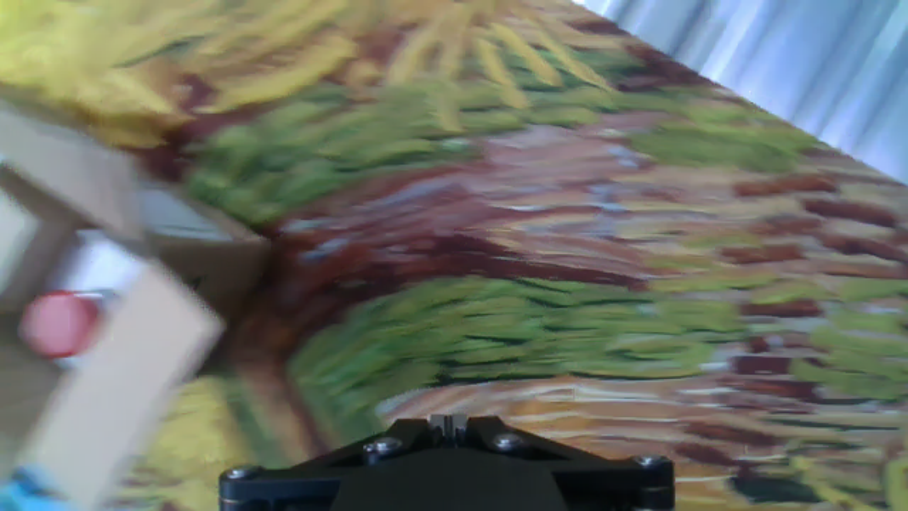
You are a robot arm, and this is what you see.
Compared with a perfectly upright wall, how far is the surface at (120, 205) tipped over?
43°
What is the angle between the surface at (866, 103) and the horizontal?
1°
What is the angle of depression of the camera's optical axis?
83°
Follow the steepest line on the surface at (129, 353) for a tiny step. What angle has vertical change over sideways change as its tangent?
24°
